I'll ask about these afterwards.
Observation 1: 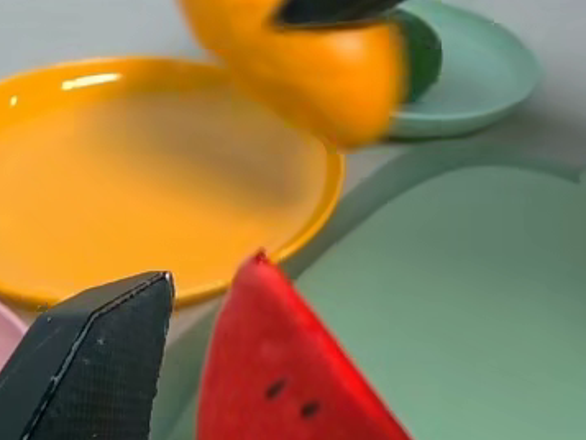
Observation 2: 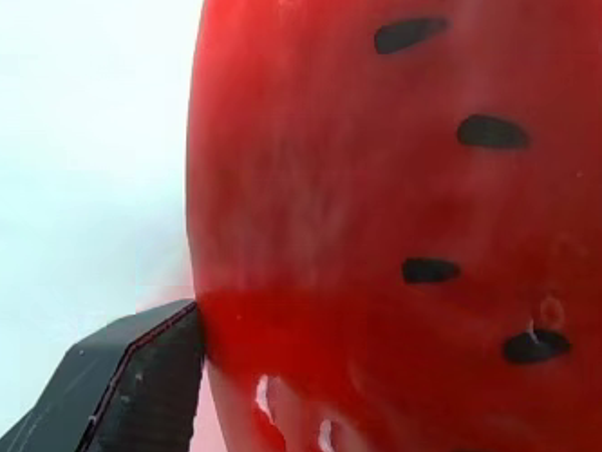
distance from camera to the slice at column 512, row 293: 60 mm
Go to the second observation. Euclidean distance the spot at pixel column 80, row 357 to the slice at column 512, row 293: 47 mm
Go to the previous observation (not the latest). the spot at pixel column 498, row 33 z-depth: 448 mm
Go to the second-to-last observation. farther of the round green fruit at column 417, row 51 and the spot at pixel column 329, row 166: the round green fruit at column 417, row 51
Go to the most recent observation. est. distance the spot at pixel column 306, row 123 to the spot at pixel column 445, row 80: 18 mm
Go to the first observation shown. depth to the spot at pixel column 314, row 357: 139 mm
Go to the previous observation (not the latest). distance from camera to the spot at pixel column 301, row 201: 296 mm
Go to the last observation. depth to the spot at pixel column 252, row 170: 84 mm
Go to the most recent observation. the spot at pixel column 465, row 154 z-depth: 62 mm
